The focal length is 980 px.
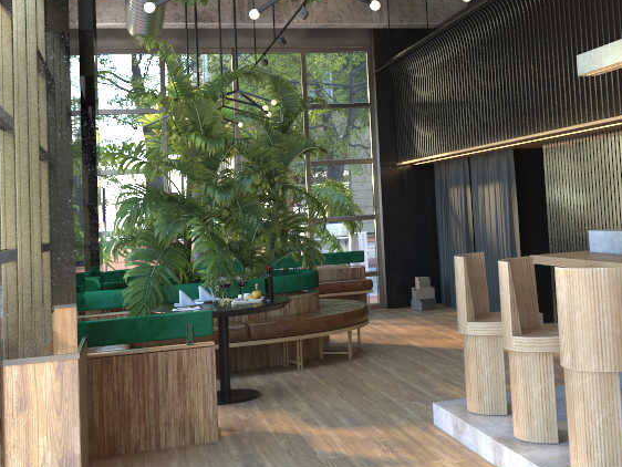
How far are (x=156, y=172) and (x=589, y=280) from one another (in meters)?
6.80

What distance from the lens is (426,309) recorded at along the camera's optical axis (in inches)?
534

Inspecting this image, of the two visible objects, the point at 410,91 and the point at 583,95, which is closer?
the point at 583,95

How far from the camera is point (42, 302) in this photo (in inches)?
220

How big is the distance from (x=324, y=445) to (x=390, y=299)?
787 cm

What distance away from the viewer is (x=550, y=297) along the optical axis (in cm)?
1131

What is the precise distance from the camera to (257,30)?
13922 mm

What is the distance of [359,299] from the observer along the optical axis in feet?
46.4

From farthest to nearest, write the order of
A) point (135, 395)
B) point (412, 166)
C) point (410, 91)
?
1. point (412, 166)
2. point (410, 91)
3. point (135, 395)

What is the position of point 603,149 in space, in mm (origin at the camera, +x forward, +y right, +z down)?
(8825, 2696, -754)

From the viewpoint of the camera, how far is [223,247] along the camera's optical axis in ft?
32.3

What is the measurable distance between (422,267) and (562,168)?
4725 millimetres

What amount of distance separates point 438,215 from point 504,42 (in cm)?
453

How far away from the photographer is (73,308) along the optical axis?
18.4ft

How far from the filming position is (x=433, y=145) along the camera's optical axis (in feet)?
40.9

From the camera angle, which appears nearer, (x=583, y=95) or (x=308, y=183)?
(x=583, y=95)

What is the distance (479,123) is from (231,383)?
391 cm

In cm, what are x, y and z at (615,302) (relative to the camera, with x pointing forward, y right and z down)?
(446, 140, 33)

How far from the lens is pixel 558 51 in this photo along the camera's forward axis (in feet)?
27.8

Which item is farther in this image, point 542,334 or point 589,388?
point 542,334

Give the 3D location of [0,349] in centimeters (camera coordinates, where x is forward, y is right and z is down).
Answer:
(556, -159, 58)

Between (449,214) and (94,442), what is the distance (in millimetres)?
7680

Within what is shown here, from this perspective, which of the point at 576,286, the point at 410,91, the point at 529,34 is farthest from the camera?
the point at 410,91
